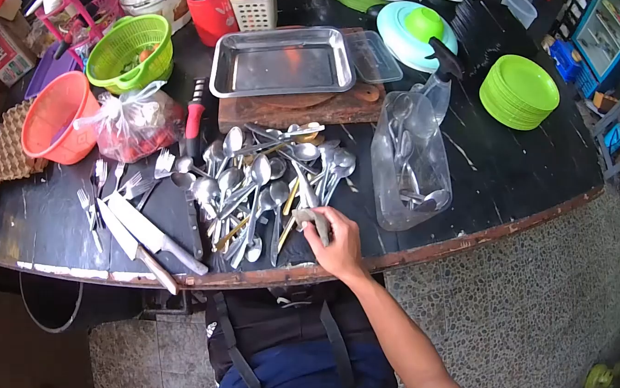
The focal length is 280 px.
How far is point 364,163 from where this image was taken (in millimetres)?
570

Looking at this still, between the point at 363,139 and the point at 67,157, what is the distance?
2.316 ft

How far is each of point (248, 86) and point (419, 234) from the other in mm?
471

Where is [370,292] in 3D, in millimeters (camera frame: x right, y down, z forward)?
(103, 161, 441)

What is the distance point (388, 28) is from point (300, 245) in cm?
57.7

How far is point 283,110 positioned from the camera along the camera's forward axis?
0.565 metres

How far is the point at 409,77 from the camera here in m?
0.658

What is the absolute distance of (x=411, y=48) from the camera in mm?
622

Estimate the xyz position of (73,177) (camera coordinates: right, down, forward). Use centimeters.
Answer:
(-60.4, -2.7, 54.1)

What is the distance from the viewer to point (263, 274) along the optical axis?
0.503 metres

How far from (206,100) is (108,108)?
8.79 inches

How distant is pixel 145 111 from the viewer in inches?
19.17

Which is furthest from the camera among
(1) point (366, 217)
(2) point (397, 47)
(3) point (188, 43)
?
(3) point (188, 43)

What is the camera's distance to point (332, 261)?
18.19 inches

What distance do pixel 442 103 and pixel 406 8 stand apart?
0.323m

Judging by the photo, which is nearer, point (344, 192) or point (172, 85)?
point (344, 192)

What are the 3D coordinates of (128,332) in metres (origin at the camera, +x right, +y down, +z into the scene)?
(-0.933, 0.791, 1.170)

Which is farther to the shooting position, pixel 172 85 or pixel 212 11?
pixel 172 85

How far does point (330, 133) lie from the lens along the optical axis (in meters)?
0.591

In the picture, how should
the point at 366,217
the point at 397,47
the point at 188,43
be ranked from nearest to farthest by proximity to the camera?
the point at 366,217 < the point at 397,47 < the point at 188,43

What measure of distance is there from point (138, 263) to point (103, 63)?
56.1cm

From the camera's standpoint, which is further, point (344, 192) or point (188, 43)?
point (188, 43)

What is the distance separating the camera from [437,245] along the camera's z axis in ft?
1.731
